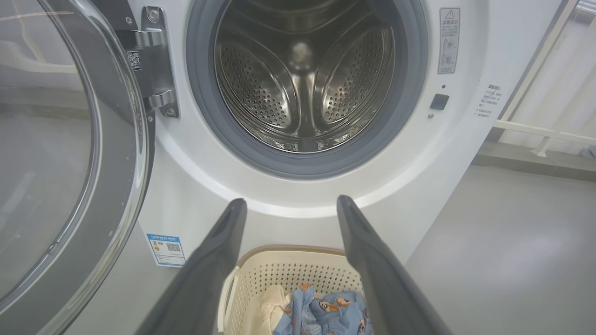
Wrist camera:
<question>Estimate depth: the point at 133,142. Use cm. Roughly is fine.</question>
<answer>20 cm.</answer>
<question>Can you tell how far the point at 457,91 is from the camera, in cm? Roughly is fine.</question>
<answer>33 cm.</answer>
<question>Depth ordering question: the point at 497,308 in front of the point at 431,27 relative to the camera?</question>
<answer>Nope.</answer>
<question>If I'm looking through this camera, how far away is the point at 472,237, in cm? Roughly is fine.</question>
<answer>79 cm.</answer>
<question>Measured from the camera, is the point at 535,27 farther than the point at 366,280?</question>
<answer>Yep.</answer>
<question>How far apart, point to point, are the point at 366,280 and the point at 457,91, in cm? Roughly is fine.</question>
<answer>37 cm.</answer>
<question>Give an estimate of the distance between the point at 431,27 and the point at 472,237. Use cm. Roughly is fine.</question>
<answer>78 cm.</answer>
<question>The point at 535,27 and the point at 133,142: distance, in cm? Roughly is fine.</question>
<answer>49 cm.</answer>
